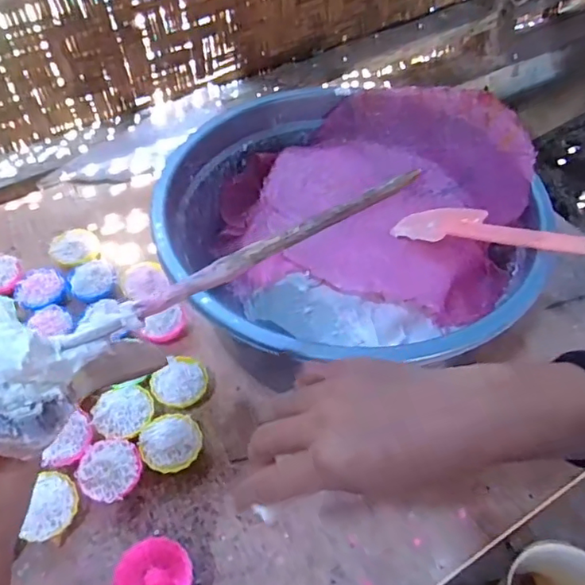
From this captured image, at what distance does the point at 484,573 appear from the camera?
124.9 centimetres

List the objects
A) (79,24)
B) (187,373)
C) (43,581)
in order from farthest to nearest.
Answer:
(79,24), (187,373), (43,581)

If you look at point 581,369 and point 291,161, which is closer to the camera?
point 581,369

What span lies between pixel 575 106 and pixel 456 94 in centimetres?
76.2

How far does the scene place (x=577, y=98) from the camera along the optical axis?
122.0 cm

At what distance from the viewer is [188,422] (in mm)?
557

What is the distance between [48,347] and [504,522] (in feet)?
1.504

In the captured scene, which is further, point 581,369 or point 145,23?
point 145,23

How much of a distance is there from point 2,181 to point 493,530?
88.6cm

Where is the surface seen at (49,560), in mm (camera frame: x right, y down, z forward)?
(-226, 250, 498)

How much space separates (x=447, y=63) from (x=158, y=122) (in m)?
0.646

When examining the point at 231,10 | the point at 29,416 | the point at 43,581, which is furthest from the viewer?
the point at 231,10

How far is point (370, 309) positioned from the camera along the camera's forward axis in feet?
1.872

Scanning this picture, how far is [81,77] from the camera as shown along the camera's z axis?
0.894 metres

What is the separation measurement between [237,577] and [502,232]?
0.420 metres

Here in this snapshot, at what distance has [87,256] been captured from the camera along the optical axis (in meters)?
0.709

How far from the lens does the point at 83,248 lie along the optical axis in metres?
0.713

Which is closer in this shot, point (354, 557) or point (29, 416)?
point (29, 416)

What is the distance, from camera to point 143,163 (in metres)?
0.843

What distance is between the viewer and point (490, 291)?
0.608 meters

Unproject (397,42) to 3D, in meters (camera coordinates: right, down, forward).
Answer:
(0.222, -0.526, 1.126)

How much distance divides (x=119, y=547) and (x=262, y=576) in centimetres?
13.9

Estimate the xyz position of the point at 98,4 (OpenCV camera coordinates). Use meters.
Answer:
(-0.300, -0.444, 0.824)
